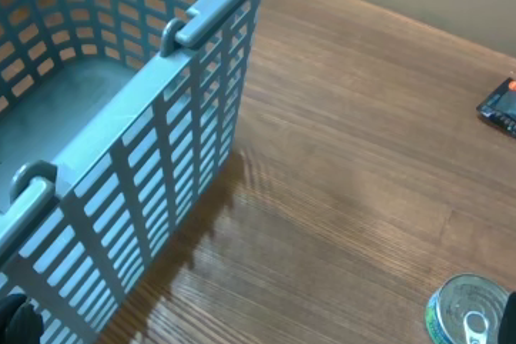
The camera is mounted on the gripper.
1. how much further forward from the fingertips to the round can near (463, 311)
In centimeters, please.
23.3
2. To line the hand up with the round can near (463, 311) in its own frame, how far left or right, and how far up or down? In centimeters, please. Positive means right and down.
17.1, 23.0
